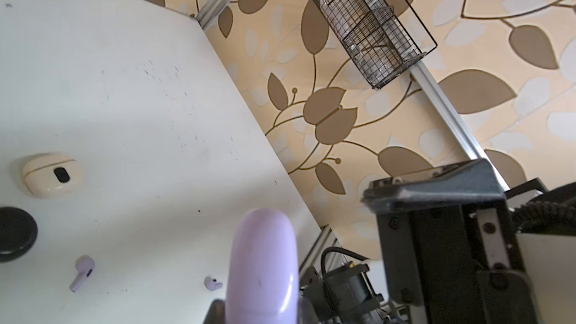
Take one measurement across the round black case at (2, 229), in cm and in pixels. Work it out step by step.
Real size ≈ 4.8 cm
Edges: (2, 207), (2, 262)
Size in the image = 262 - 207 = 55 px
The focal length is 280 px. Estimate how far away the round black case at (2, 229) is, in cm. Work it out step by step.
Depth = focal length · real size / size in the image = 280 · 4.8 / 55 = 24.4 cm
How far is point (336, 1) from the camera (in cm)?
66.0
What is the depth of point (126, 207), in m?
0.38
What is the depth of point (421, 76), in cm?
65.0
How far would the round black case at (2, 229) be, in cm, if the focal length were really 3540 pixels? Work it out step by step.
Depth = focal length · real size / size in the image = 3540 · 4.8 / 55 = 308.9 cm
